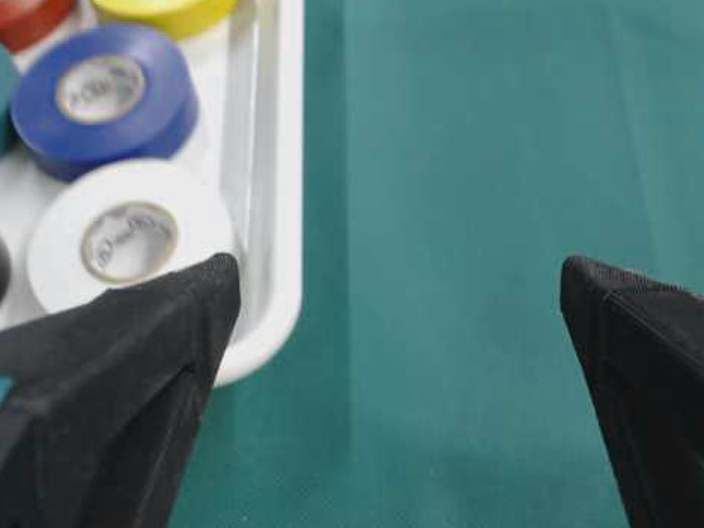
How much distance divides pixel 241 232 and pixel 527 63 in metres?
0.144

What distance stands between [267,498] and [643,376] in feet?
0.701

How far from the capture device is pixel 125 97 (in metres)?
0.413

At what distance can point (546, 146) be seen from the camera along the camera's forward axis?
38.5 centimetres

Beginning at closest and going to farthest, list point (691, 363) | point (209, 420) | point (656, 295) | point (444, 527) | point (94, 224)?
point (691, 363), point (656, 295), point (444, 527), point (209, 420), point (94, 224)

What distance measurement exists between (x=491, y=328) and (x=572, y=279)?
0.190 meters

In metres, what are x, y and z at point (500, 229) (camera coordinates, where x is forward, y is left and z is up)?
(0.366, -0.057, 0.013)

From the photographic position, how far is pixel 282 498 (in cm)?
31.7

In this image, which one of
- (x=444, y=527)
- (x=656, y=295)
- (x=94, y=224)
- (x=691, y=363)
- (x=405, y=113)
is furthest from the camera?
(x=405, y=113)

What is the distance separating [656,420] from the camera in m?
0.133

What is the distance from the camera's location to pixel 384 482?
0.317 metres

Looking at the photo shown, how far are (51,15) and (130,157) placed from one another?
10.7cm

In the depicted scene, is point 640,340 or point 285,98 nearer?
point 640,340

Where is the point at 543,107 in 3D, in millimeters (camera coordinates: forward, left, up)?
(396, -80, 65)

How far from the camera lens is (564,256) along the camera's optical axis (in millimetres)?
356

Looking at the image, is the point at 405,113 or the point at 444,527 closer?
the point at 444,527

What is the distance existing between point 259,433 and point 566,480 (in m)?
0.104

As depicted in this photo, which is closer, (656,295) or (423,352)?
(656,295)

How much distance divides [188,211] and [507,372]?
132 mm

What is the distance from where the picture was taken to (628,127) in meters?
0.386

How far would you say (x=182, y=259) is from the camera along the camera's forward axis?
34.8 cm

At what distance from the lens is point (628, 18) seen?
41.8cm

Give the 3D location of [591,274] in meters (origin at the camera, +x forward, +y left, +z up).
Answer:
(0.146, -0.037, -0.002)
